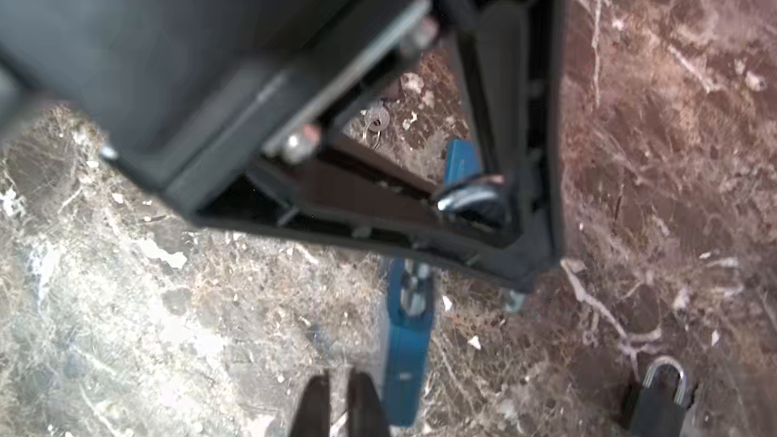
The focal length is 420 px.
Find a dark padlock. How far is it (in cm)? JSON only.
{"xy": [653, 415], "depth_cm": 25.7}
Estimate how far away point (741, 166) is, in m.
0.300
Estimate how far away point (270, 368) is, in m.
0.254
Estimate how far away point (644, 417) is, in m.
0.257
